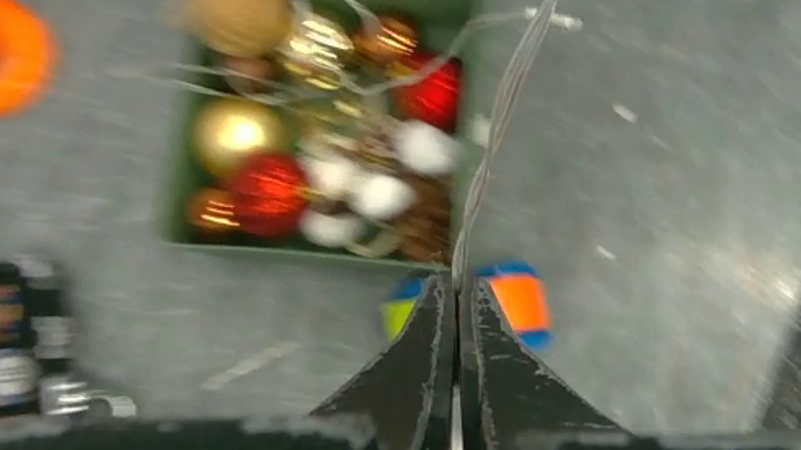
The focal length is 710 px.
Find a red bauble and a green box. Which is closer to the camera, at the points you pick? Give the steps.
Red bauble: at (266, 185), depth ≈ 42.9 cm
Green box: at (439, 8), depth ≈ 48.4 cm
Depths: 42.9 < 48.4
Closer to the camera: red bauble
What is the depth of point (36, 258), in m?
0.513
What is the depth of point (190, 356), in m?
0.485
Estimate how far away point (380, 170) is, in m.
0.450
